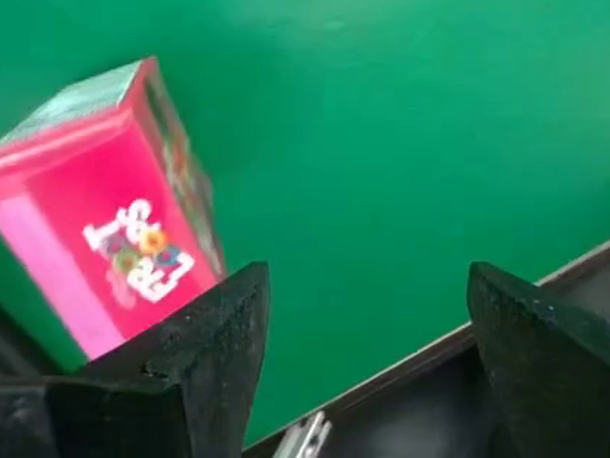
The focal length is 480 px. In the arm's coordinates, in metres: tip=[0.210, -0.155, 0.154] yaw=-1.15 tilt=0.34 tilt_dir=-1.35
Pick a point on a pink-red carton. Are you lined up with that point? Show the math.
Pink-red carton: at (106, 209)
Going straight down, the gripper lands at: (248, 118)
Gap right in the image ≈ -0.058 m
Gap up in the image ≈ 0.011 m (as if seen from straight overhead; perspective puts the point's pixel below the landing spot)
Image right, in the arm's axes = (cos(yaw), sin(yaw)) = (cos(-1.15), sin(-1.15)) = (0.408, -0.913)
Image up, in the arm's axes = (-sin(yaw), cos(yaw)) = (0.913, 0.408)
Move = gap right · image right + gap up · image up = -0.058 · (0.408, -0.913) + 0.011 · (0.913, 0.408) = (-0.014, 0.057) m
New position = tip + move = (0.210, -0.155) + (-0.014, 0.057) = (0.196, -0.098) m
Length of the move = √((-0.014)² + 0.057²) = 0.059 m
Lined up (within 0.02 m)? 0.059 ≥ 0.02, so no
